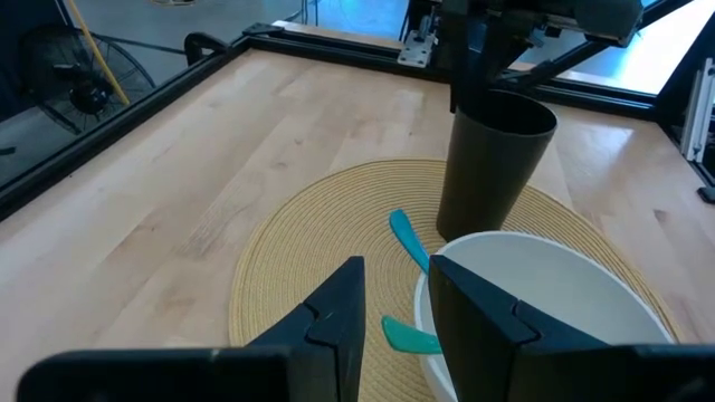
I need to move sideways to line up with the cup near (505, 123), and the move is 113 mm right.
In the eye-in-hand camera, the up/down gap between the gripper's aim and the cup near (505, 123) is 16 mm up.
The TCP, moving up or down in the tool frame to center on the white bowl near (552, 277), needs to go 84 mm down.
Taken left-right from the claw, the teal utensil near (400, 225) is located 15 mm right.
The left/right gap between the gripper fingers and the white bowl near (552, 277) measures 130 mm right.
The teal utensil near (400, 225) lies ahead of the gripper tips, along the gripper axis, by 118 mm.
